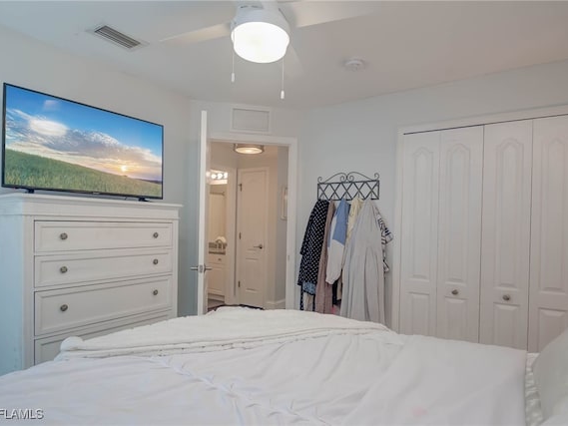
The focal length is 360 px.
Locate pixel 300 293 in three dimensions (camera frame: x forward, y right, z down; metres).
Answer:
(3.47, 0.17, 0.79)

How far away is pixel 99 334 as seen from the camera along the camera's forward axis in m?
2.23

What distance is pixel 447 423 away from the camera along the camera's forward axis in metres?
0.87

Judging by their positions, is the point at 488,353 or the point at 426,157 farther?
the point at 426,157

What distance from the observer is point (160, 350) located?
1.33m

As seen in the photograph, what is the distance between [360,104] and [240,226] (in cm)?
275

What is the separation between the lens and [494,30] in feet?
6.63

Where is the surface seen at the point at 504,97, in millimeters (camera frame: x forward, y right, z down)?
(2588, 1627, -853)

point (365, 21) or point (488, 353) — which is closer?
point (488, 353)

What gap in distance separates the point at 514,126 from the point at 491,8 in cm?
102

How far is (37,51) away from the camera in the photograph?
2.31 meters

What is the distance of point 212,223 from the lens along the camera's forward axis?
6.03 meters

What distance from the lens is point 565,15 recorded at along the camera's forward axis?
1.86 m

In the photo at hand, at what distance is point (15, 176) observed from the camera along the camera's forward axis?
208cm

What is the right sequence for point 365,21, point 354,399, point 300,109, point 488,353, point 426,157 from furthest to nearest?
point 300,109
point 426,157
point 365,21
point 488,353
point 354,399

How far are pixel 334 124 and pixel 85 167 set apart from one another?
84.6 inches

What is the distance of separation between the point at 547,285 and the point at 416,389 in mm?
1958

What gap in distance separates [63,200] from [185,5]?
124 cm

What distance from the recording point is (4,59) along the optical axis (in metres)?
2.16

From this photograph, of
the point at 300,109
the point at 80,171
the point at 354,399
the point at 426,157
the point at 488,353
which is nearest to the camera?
the point at 354,399

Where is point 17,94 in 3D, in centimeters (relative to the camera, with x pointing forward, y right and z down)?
(209, -152, -68)

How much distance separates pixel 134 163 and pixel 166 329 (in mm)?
1545
